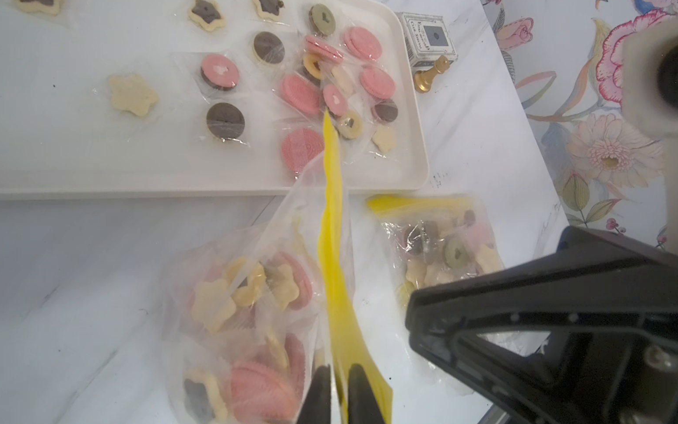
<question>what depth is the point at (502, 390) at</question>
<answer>~4.3 inches</answer>
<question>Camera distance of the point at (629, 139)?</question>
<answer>~19.1 inches</answer>
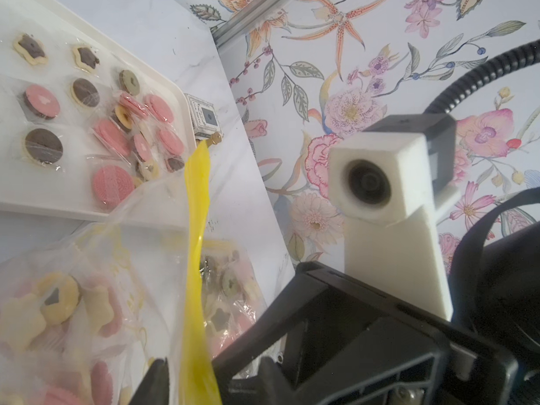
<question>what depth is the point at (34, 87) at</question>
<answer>~9.4 inches</answer>
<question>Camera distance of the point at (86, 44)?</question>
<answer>~12.5 inches</answer>
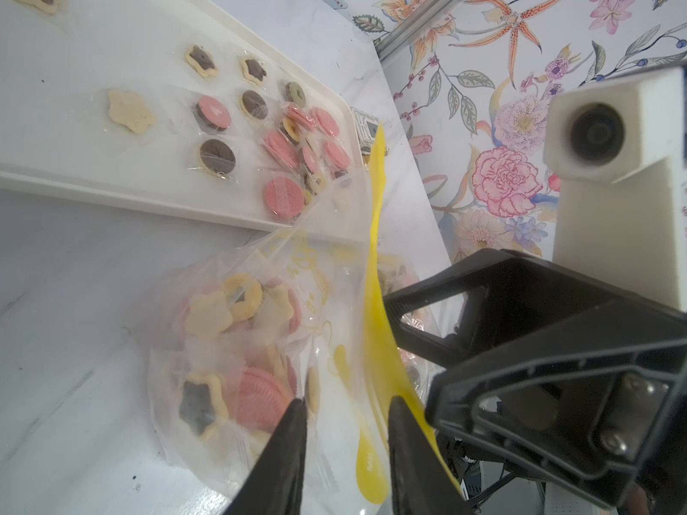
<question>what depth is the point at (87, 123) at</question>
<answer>~7.9 inches</answer>
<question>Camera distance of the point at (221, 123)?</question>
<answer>~10.8 inches</answer>
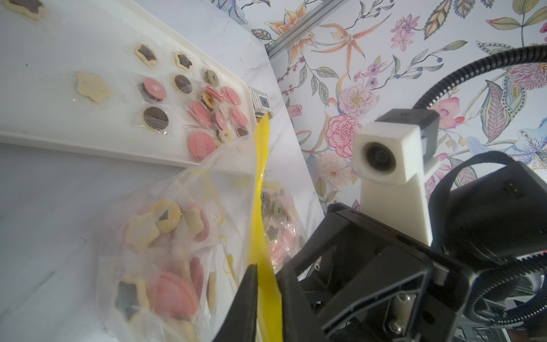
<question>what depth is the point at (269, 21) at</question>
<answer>~26.2 inches</answer>
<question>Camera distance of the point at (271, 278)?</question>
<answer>~3.5 inches</answer>
